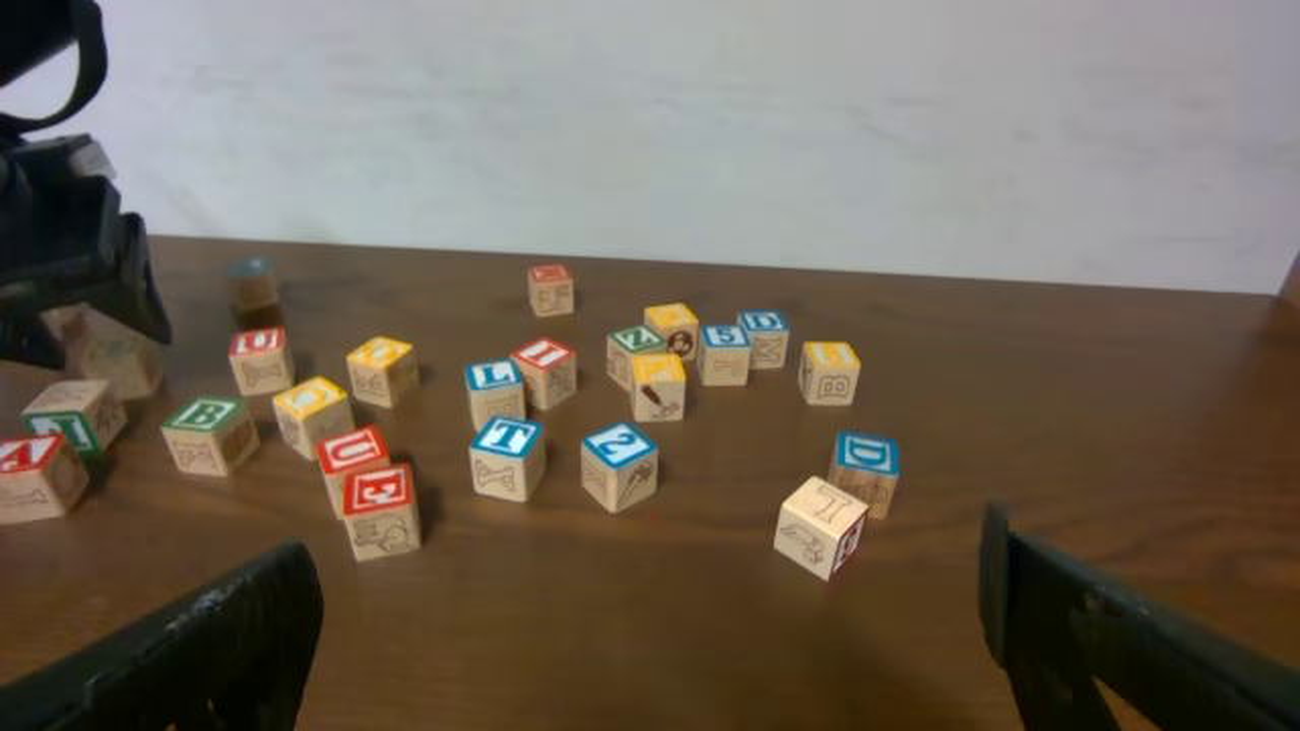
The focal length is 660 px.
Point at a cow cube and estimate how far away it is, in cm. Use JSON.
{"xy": [43, 470], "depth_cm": 31.0}
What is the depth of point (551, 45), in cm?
53.0
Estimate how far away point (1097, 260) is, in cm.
59.6
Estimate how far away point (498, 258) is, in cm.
61.2
